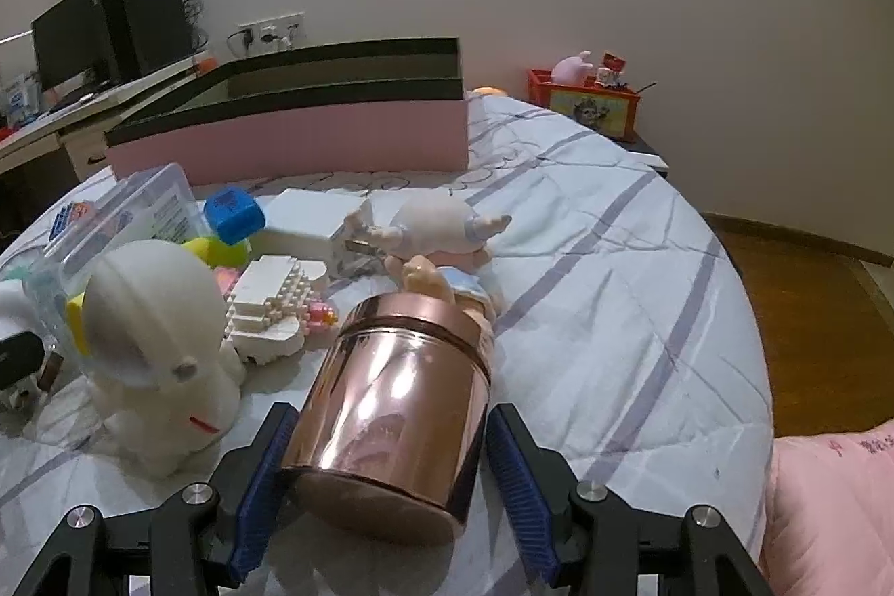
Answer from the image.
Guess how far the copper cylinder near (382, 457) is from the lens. 7.9 cm.
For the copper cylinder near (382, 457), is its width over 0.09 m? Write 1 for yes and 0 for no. 0
